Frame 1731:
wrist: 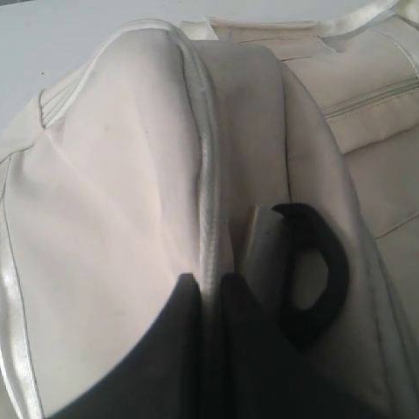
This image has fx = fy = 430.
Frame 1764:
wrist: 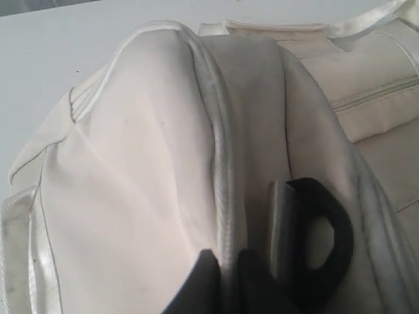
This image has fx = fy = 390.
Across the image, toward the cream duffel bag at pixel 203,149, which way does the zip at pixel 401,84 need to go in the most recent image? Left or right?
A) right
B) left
B) left
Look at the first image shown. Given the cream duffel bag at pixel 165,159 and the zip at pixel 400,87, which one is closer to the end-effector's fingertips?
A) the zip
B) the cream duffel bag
B) the cream duffel bag
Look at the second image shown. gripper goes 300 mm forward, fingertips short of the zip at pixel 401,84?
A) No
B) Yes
A) No
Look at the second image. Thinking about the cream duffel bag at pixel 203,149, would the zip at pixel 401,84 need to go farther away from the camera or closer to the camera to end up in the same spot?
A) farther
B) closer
B) closer
